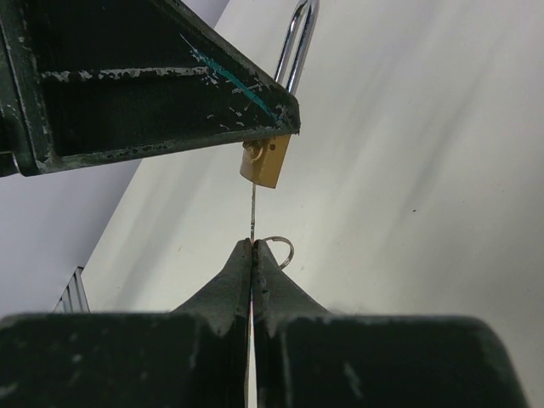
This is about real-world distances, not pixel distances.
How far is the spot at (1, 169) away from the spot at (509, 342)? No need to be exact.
24 centimeters.
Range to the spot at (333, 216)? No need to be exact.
31 centimeters.
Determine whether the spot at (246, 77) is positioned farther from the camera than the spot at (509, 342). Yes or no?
No.
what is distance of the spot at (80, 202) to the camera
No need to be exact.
68 centimeters.
